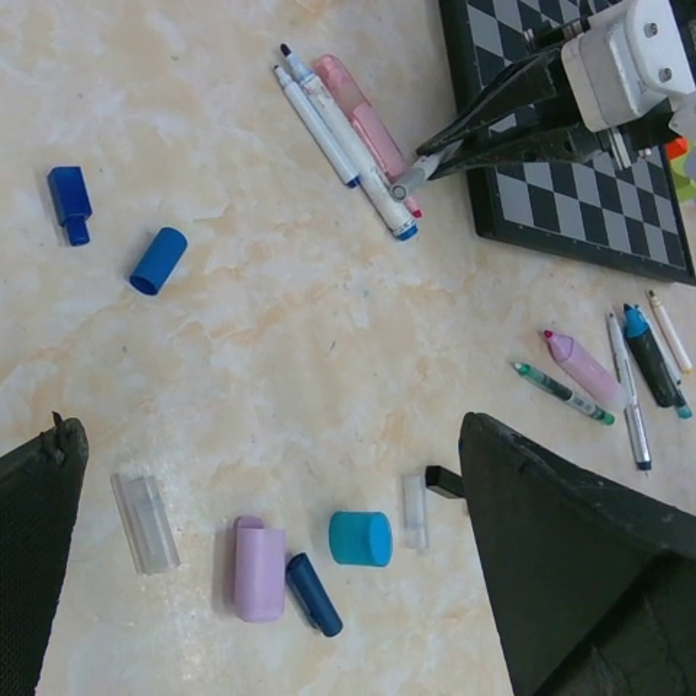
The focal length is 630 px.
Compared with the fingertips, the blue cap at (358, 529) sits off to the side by 4.0 cm right.
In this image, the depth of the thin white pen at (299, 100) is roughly 37.1 cm.
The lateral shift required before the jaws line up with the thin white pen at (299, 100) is 1.3 cm right.
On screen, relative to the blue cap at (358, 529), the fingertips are higher.
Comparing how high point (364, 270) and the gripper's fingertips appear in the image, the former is higher.
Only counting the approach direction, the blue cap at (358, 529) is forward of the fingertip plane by 4.8 cm.
